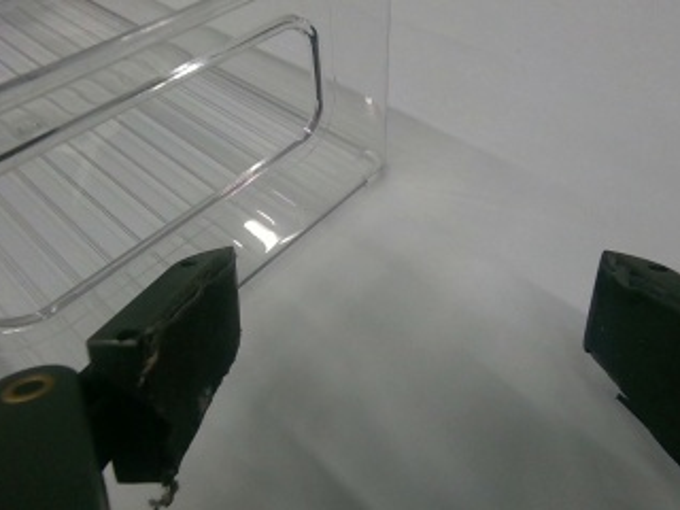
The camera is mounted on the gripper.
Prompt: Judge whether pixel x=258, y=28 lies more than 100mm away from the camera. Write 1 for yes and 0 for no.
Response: 1

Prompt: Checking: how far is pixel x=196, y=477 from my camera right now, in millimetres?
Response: About 113mm from the camera.

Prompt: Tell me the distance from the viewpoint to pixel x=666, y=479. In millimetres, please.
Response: It's about 105mm away.

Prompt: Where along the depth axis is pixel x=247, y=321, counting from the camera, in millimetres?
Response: I'd say 139mm.

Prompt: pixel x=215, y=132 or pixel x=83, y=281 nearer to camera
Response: pixel x=83, y=281

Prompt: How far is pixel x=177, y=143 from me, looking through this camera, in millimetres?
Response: 189mm, roughly.

